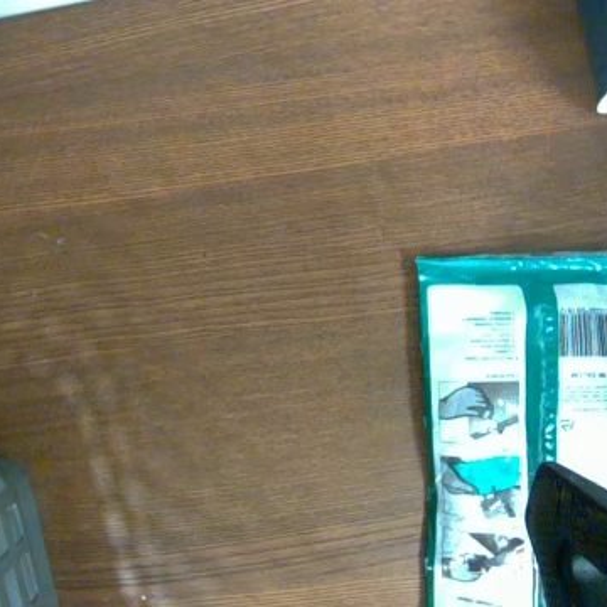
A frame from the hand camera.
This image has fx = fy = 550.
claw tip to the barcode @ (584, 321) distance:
0.326 m
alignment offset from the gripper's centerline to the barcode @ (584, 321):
right by 0.205 m; down by 0.090 m
